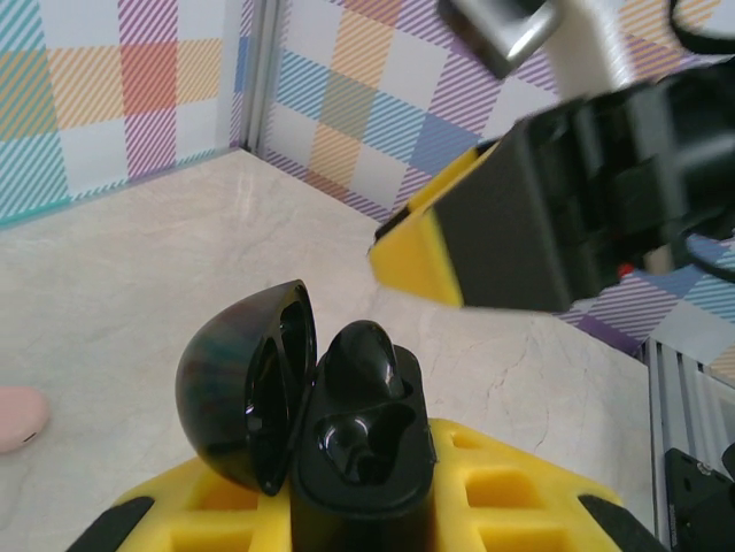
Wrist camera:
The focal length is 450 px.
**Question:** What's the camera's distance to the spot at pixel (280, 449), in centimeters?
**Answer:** 6.5 centimeters.

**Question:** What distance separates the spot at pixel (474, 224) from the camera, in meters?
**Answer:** 0.143 meters.

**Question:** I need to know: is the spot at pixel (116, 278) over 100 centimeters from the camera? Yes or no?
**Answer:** No.

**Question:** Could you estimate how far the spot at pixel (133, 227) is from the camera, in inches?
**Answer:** 21.3 inches.

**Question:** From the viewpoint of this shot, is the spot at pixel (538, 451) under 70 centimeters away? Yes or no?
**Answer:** Yes.

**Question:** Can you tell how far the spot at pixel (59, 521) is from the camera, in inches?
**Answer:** 11.6 inches.

